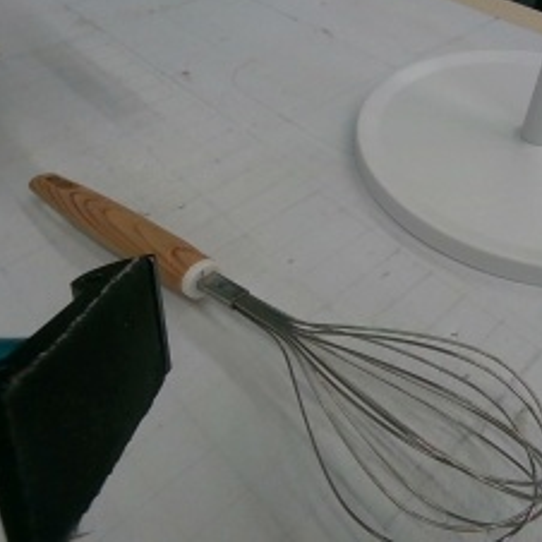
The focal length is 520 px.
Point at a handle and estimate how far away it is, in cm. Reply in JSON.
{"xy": [106, 221], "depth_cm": 22.9}
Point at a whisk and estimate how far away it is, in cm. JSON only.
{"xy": [440, 464], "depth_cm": 17.9}
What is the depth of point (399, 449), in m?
0.18
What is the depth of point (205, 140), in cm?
30.7
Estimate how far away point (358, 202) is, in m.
0.27
